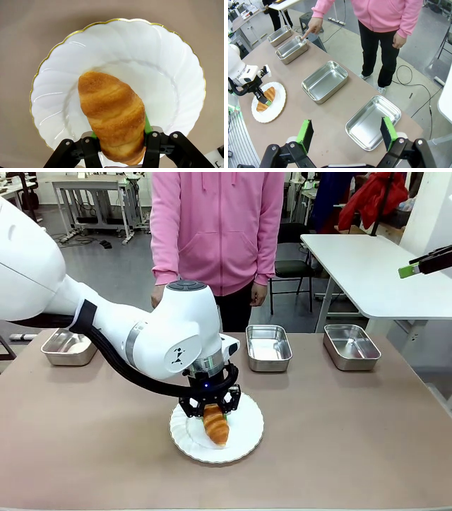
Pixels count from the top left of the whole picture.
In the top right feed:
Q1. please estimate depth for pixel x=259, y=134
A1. 0.484 meters.

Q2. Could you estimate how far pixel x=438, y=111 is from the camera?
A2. 1.217 meters.

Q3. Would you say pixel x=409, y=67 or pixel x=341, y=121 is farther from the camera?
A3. Pixel x=409, y=67.

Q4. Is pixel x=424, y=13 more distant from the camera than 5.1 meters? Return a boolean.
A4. False

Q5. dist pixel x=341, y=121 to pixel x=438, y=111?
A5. 1.432 meters.

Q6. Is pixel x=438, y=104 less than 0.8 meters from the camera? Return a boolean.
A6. True

